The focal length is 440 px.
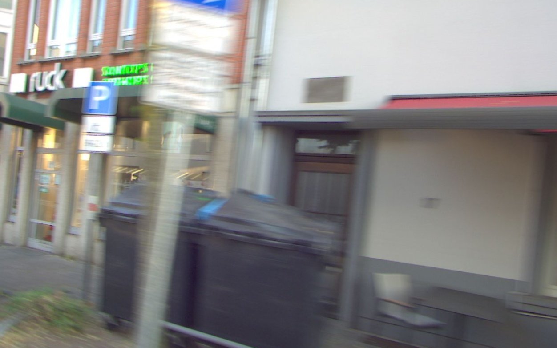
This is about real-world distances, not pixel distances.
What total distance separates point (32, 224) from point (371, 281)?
7464 mm

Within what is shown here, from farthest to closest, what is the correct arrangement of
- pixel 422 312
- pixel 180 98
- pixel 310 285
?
pixel 422 312, pixel 310 285, pixel 180 98

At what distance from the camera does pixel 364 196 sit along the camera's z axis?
610 cm

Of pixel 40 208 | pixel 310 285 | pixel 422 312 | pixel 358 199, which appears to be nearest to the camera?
pixel 310 285

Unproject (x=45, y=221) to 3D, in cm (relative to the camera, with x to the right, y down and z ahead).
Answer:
(-544, 106, 964)

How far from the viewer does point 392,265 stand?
5893 millimetres

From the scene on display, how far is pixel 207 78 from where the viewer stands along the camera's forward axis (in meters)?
2.41

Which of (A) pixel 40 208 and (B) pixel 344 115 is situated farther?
(A) pixel 40 208

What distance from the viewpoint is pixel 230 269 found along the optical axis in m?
3.82

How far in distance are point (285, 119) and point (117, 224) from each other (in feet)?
9.67

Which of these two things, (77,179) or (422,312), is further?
(77,179)

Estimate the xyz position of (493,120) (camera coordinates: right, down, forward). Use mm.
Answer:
(1731, -408, 3879)

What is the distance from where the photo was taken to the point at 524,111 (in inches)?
149

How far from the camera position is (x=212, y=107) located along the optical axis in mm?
2375

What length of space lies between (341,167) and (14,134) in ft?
25.1

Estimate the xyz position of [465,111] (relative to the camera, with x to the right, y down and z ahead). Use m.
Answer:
(1.55, -0.49, 3.96)

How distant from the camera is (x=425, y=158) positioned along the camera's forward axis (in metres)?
5.93

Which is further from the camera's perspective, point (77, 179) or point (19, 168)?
point (19, 168)

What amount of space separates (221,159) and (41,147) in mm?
4855

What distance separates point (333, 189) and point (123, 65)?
465 centimetres

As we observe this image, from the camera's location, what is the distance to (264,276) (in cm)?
373

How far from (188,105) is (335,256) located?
6.90 feet

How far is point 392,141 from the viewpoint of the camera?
611 cm
